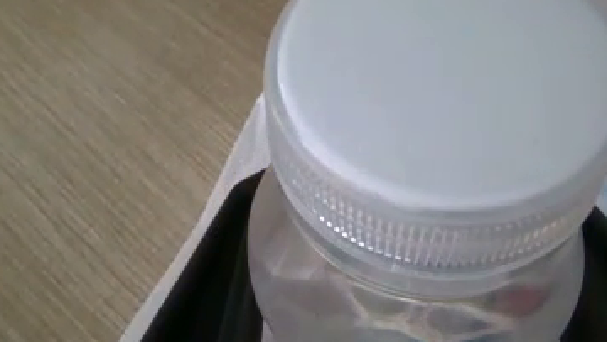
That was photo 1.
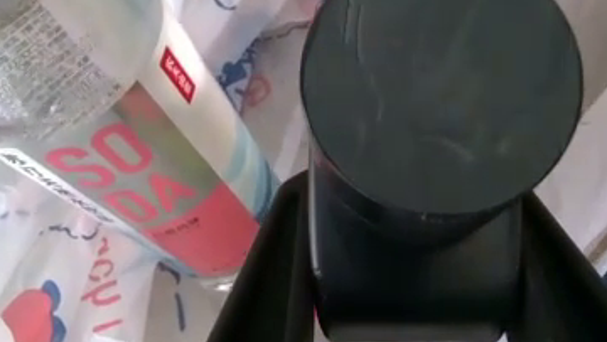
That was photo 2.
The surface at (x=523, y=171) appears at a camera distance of 6.1 cm.
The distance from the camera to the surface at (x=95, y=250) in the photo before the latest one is 25.7 cm.
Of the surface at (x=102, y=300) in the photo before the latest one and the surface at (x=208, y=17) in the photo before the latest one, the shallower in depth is the surface at (x=102, y=300) in the photo before the latest one.
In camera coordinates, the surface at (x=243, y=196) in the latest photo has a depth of 18.7 cm.
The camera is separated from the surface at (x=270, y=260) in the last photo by 10.0 cm.
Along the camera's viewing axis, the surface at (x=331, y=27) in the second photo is 6.8 cm out.
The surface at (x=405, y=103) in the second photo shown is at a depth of 6.4 cm.
